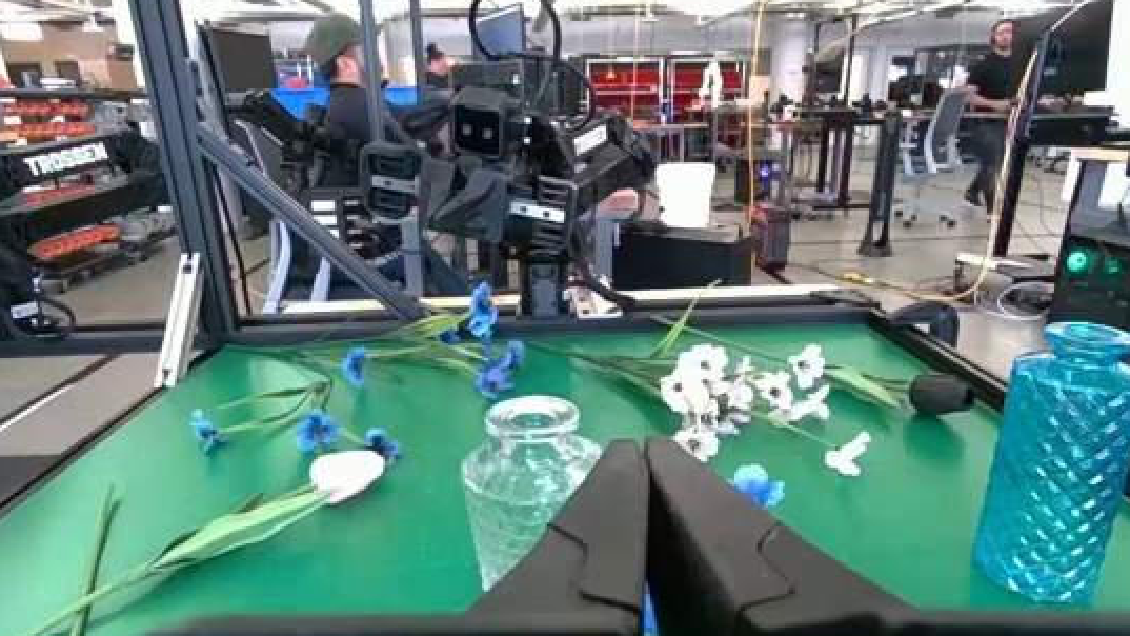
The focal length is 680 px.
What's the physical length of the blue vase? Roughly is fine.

I'd put the blue vase at 135 millimeters.

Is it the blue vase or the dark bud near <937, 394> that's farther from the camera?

The dark bud is further.

